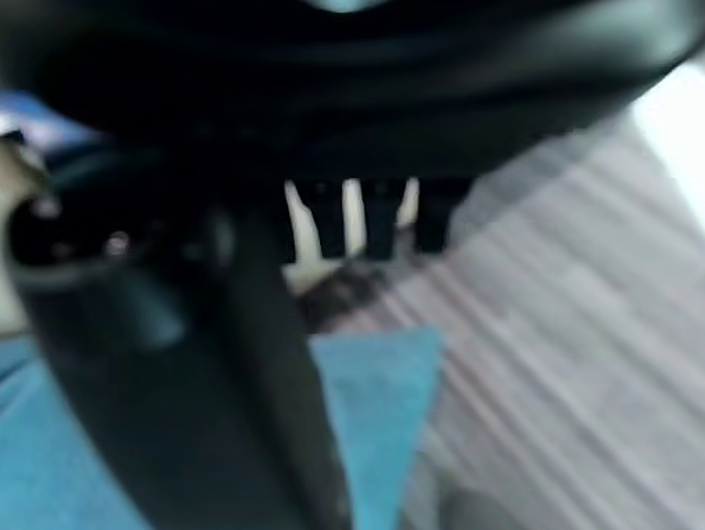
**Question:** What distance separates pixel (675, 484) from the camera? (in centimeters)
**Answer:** The depth is 37.8 centimeters.

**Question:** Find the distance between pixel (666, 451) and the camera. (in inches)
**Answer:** Approximately 15.4 inches.

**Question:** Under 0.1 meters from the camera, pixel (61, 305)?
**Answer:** yes

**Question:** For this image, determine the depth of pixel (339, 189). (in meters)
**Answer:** Around 0.102 meters.

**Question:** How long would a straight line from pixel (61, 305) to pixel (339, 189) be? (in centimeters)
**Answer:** 6.4 centimeters or so.

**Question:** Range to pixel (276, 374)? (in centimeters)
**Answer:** Roughly 7.0 centimeters from the viewpoint.

